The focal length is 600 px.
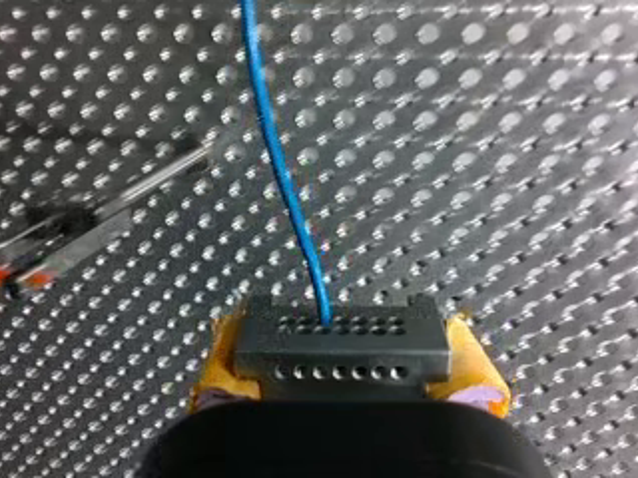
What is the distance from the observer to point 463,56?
0.920 ft

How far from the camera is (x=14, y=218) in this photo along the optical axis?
0.37 metres

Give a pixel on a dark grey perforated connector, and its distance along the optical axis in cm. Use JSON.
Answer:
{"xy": [341, 345], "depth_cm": 11.3}

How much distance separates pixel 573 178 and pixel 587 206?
16mm

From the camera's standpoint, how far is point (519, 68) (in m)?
0.28

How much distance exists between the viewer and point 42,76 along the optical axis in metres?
0.33

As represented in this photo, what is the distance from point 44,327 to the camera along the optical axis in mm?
399

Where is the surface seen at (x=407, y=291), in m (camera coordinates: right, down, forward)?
(0.049, 0.029, 0.331)

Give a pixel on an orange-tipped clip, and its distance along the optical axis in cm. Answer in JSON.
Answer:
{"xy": [0, 273], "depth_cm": 18.2}

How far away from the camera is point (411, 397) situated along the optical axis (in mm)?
112

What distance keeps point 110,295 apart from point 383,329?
11.58 inches

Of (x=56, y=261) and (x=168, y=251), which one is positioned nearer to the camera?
(x=56, y=261)

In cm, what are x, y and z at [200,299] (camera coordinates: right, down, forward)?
(-7.2, 3.7, 36.5)

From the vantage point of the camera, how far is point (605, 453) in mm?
343

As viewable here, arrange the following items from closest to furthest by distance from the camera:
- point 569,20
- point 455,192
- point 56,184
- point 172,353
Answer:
1. point 569,20
2. point 455,192
3. point 56,184
4. point 172,353

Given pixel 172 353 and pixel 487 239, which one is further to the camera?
pixel 172 353

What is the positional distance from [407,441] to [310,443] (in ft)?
0.04

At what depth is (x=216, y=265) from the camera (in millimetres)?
351

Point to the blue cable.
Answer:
[292,188]

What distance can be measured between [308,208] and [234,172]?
4.4 cm
